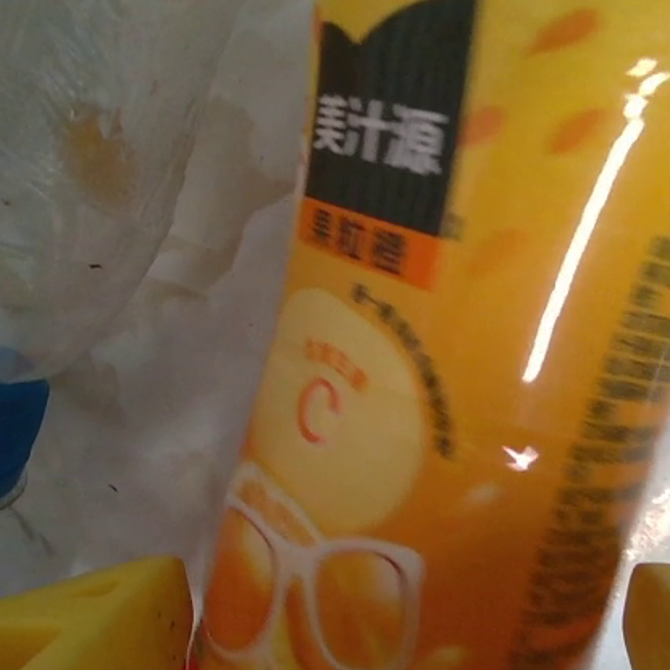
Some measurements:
Lining up with the orange juice bottle at pixel <551, 152> — what's the left/right and up/down move for the gripper?
1.2 centimeters to the right, 6.4 centimeters up

